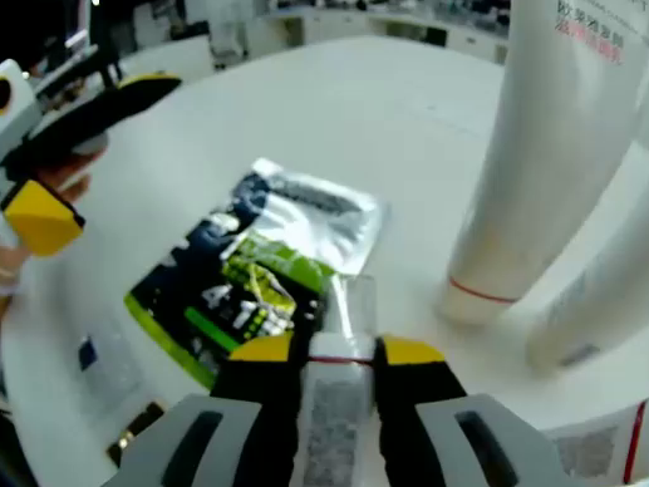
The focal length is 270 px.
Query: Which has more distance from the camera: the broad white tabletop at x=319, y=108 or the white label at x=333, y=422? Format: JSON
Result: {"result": "broad white tabletop"}
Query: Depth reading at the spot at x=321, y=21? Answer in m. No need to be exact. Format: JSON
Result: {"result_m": 2.06}
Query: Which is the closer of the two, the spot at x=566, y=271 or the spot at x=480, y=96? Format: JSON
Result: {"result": "spot at x=566, y=271"}
